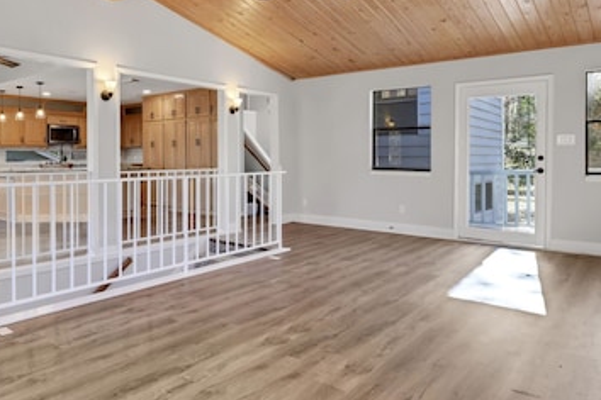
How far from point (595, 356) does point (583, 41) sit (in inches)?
166

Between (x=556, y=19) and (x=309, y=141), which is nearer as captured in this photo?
(x=556, y=19)

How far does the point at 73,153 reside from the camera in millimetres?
10677

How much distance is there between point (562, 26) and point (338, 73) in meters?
3.01

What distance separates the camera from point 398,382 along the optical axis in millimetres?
2717

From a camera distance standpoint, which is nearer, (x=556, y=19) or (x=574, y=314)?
(x=574, y=314)

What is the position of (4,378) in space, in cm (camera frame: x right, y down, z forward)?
(-154, 93, 239)

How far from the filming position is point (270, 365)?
2.81 meters

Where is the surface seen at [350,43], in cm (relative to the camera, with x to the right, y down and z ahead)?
(62, -209, 650)

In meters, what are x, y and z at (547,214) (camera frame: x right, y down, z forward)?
(2.91, 0.14, 6.50)

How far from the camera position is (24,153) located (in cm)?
988

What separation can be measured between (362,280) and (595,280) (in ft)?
7.07

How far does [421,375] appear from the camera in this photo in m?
2.82

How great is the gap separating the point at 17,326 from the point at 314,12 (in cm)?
452

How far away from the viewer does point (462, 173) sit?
6.95 meters

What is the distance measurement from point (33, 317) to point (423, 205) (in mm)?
5435

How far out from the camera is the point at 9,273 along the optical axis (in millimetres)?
4084

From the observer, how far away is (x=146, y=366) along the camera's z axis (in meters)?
2.66

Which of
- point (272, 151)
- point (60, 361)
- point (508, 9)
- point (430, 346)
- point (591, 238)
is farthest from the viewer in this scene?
point (272, 151)

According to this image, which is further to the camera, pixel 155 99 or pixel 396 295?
pixel 155 99

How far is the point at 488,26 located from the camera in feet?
19.0

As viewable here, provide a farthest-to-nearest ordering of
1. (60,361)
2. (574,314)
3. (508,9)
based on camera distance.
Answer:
(508,9) → (574,314) → (60,361)

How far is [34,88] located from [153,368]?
7.95m
